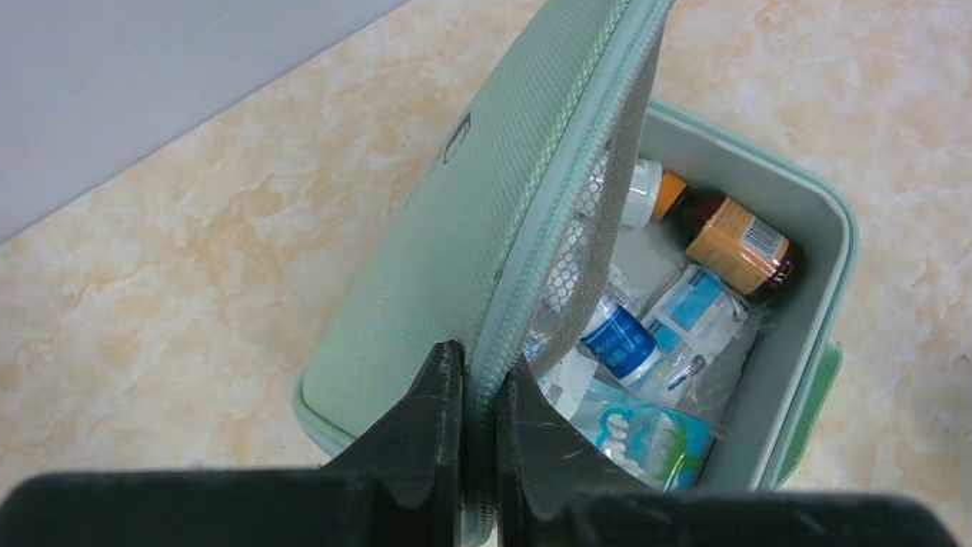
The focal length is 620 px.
Operator: I want to know how far the lid @ (449, 284) is from the brown bottle @ (732, 242).
Robot: 0.274 metres
Operator: Could you tell me the width of the brown bottle @ (732, 242)?
Robot: 0.043 metres
Operator: What's the physical length of the brown bottle @ (732, 242)?
Robot: 0.095 metres
Operator: How far away from the viewer does the brown bottle @ (732, 242) sit?
Robot: 0.379 metres
